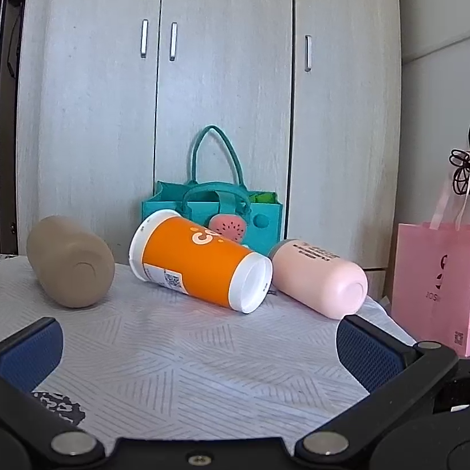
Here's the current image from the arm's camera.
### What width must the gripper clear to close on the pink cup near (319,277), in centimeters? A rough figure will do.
6 cm or so.

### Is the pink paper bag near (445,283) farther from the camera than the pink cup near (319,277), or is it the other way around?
The farther one is the pink paper bag.

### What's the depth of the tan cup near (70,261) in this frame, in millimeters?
Close to 376 mm.

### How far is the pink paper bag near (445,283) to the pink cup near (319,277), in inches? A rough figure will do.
Straight line: 23 in.

